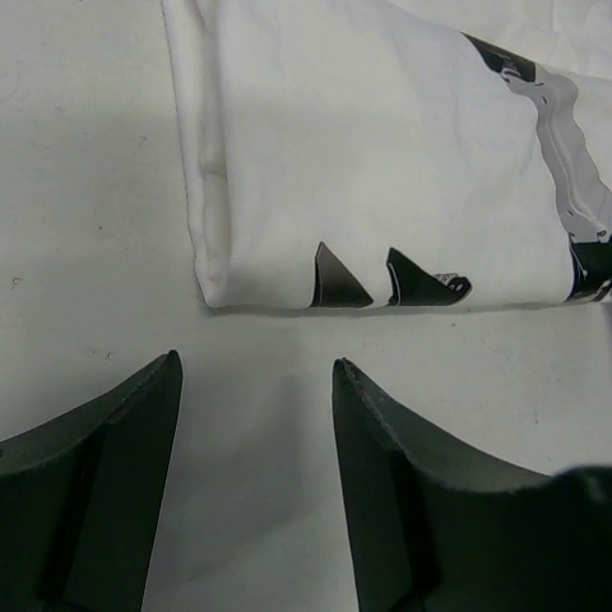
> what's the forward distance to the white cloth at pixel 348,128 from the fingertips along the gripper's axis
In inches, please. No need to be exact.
Approx. 3 in.
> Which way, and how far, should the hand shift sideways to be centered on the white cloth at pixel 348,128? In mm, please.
Probably 30 mm to the right.
